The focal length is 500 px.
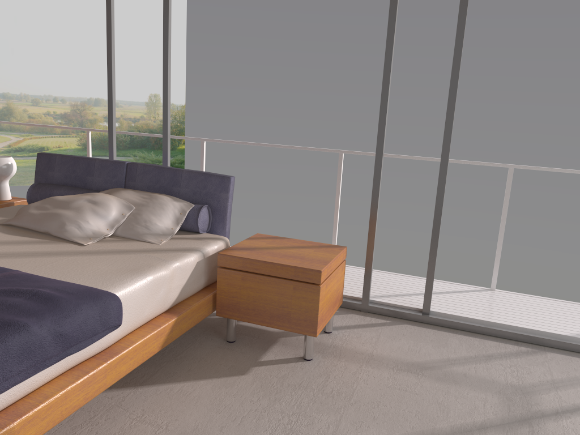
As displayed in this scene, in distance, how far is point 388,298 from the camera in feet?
12.2

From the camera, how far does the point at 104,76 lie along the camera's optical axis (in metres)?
21.5

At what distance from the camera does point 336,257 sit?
295cm

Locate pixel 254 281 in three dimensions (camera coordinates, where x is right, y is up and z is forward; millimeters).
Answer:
(-200, -363, 2839)

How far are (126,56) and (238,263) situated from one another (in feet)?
70.0

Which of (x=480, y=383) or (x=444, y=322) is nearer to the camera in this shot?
(x=480, y=383)

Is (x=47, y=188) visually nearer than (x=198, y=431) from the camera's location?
No

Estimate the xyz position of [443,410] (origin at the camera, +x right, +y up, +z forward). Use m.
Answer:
(0.75, -0.95, 2.46)

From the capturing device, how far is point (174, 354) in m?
2.85

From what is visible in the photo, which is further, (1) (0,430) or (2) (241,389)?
(2) (241,389)

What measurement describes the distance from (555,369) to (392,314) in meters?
1.05

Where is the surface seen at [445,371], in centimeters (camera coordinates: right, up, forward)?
(88, -87, 284)

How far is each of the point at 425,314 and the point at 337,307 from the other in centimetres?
73

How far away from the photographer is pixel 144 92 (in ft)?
73.6

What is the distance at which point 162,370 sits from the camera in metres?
2.67

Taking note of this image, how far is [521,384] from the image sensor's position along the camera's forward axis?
108 inches

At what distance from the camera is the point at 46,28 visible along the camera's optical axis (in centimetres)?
2004

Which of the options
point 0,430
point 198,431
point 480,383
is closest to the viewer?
point 0,430

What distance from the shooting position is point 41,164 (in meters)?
3.87

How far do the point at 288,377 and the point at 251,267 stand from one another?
63 centimetres

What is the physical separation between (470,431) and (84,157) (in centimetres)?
312

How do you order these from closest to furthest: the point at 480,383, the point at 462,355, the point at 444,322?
the point at 480,383 → the point at 462,355 → the point at 444,322

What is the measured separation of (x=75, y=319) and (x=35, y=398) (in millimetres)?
304
